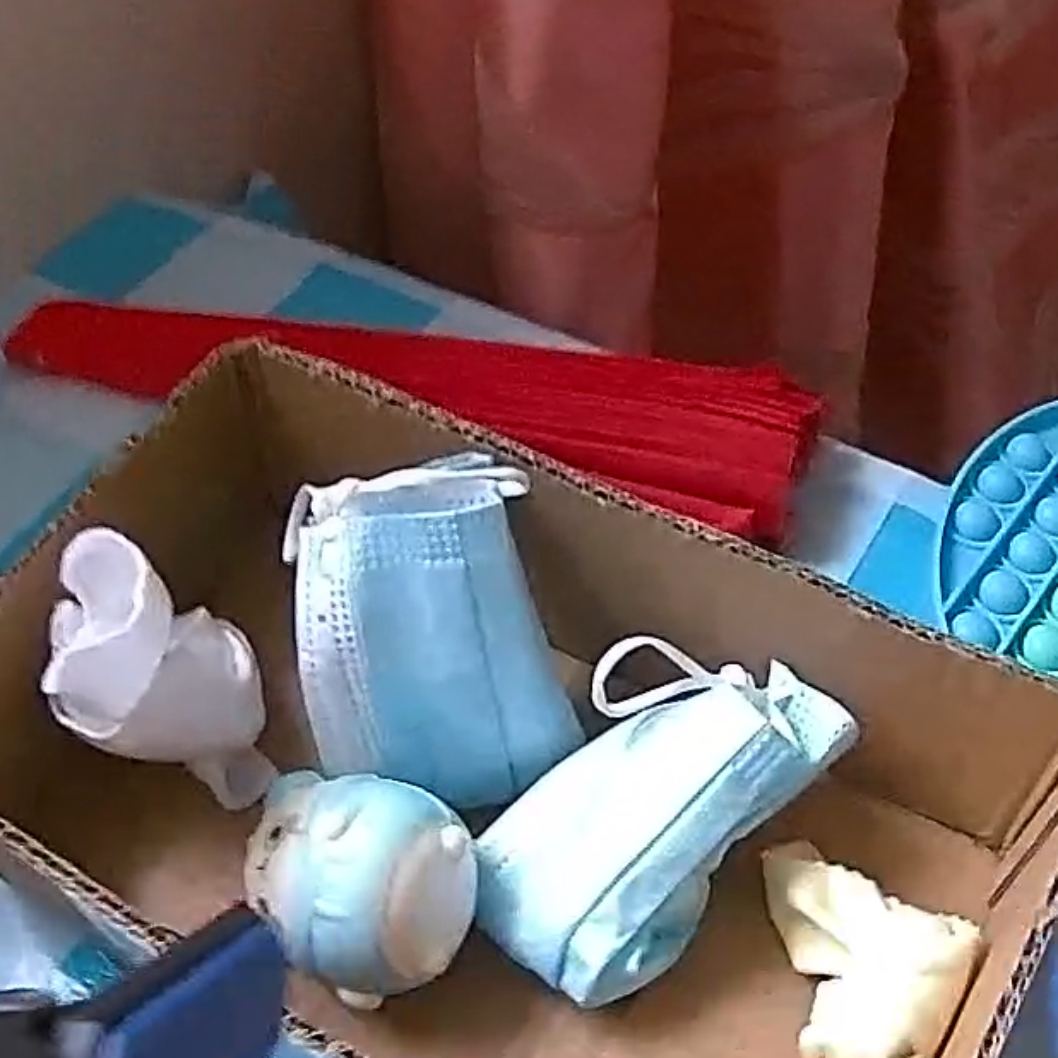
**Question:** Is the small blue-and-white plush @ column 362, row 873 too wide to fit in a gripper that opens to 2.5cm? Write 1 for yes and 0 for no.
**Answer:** 1

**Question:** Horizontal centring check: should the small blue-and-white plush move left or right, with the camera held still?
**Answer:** Right

